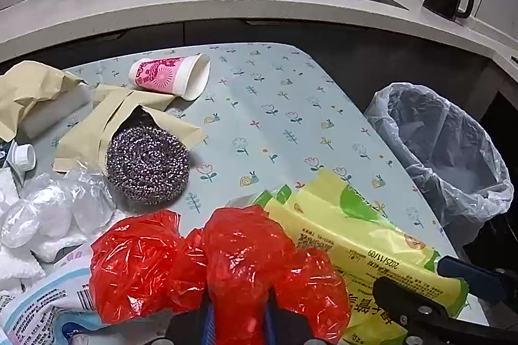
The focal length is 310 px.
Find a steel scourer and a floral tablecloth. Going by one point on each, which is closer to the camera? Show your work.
Steel scourer: at (148, 165), depth ≈ 24.5 cm
Floral tablecloth: at (277, 120), depth ≈ 34.5 cm
Comparison: 24.5 < 34.5
Closer: steel scourer
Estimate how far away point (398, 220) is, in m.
0.273
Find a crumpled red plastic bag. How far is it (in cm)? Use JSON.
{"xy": [222, 269], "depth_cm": 11.0}
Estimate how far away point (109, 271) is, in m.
0.132
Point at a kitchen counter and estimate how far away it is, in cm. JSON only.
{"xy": [188, 1], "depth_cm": 43.7}
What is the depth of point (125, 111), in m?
0.293
